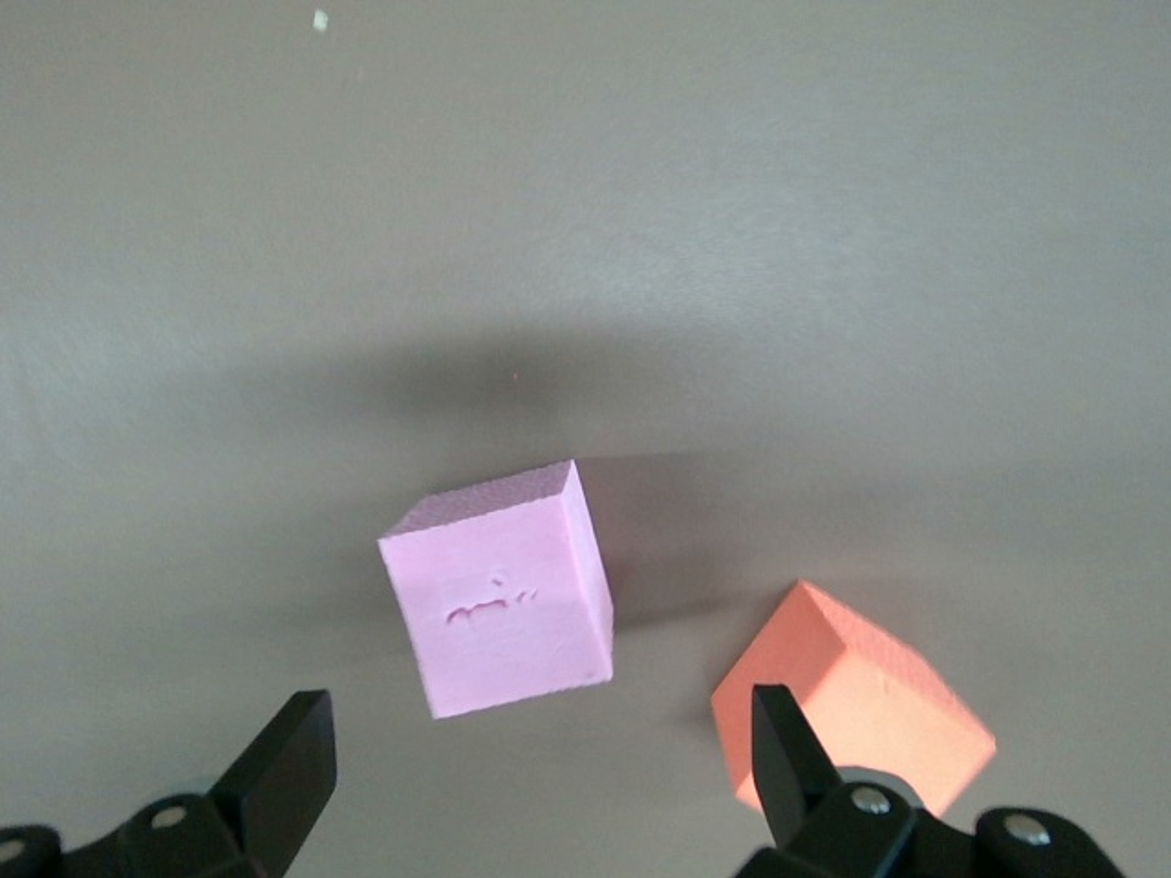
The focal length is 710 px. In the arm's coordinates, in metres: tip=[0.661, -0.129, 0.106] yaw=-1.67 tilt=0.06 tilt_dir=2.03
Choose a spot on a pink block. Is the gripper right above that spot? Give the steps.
Pink block: pixel (494, 562)
Going straight down, the gripper lands at: (562, 607)
Error right in the image ~ -0.020 m
Error up in the image ~ 0.014 m
Image right, in the arm's axes = (cos(yaw), sin(yaw)) = (cos(-1.67), sin(-1.67)) = (-0.099, -0.995)
Image up, in the arm's axes = (-sin(yaw), cos(yaw)) = (0.995, -0.099)
Move = error right * image right + error up * image up = -0.020 * (-0.099, -0.995) + 0.014 * (0.995, -0.099) = (0.016, 0.019) m
New position = tip + move = (0.661, -0.129) + (0.016, 0.019) = (0.677, -0.110) m
Length of the move = sqrt(0.016**2 + 0.019**2) = 0.025 m
Lined up (within 0.02 m)? 0.025 >= 0.02, so no
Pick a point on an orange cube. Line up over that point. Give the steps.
Orange cube: pixel (880, 708)
Going straight down, the gripper lands at: (562, 607)
Error right in the image ~ 0.099 m
Error up in the image ~ -0.033 m
Image right, in the arm's axes = (cos(yaw), sin(yaw)) = (cos(-1.67), sin(-1.67)) = (-0.099, -0.995)
Image up, in the arm's axes = (-sin(yaw), cos(yaw)) = (0.995, -0.099)
Move = error right * image right + error up * image up = 0.099 * (-0.099, -0.995) + (-0.033) * (0.995, -0.099) = (-0.043, -0.095) m
New position = tip + move = (0.661, -0.129) + (-0.043, -0.095) = (0.618, -0.224) m
Length of the move = sqrt((-0.043)**2 + (-0.095)**2) = 0.104 m
Lined up before moving (within 0.02 m)? 0.104 >= 0.02, so no
